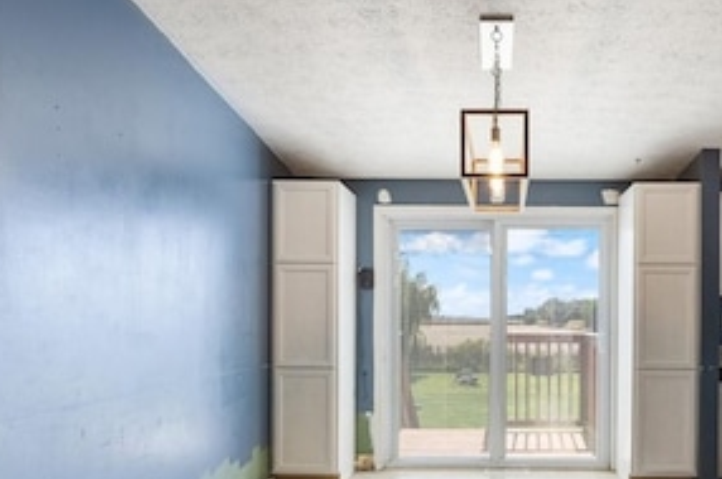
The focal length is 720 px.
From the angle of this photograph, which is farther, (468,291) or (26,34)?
(468,291)

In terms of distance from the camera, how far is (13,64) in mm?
2665

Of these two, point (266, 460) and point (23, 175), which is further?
point (266, 460)

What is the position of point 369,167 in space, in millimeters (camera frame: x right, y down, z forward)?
(119, -553, 5935)

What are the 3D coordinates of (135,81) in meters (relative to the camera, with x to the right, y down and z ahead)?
(-0.93, -0.66, 3.47)

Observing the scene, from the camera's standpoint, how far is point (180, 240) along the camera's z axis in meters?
3.92

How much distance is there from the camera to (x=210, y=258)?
4.37m

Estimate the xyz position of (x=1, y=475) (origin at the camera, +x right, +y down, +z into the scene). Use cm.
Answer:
(-108, 74, 246)

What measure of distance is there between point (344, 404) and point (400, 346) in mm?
835

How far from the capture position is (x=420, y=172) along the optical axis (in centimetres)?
597

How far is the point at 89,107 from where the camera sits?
3.10 metres

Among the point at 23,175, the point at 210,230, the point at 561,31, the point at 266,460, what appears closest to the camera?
the point at 23,175

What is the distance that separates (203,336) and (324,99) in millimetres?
1533

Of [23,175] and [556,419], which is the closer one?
[23,175]

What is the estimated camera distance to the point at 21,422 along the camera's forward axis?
2557 mm

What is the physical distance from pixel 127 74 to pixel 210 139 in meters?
1.03

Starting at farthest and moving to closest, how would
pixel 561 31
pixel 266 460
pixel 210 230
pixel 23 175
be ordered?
pixel 266 460, pixel 210 230, pixel 561 31, pixel 23 175

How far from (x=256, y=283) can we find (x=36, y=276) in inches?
101

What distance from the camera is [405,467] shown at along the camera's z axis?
5916 millimetres

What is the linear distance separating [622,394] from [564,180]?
184 cm

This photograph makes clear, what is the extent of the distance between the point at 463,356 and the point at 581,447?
1271 mm

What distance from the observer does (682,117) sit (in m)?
4.35

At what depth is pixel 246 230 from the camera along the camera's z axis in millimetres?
5030
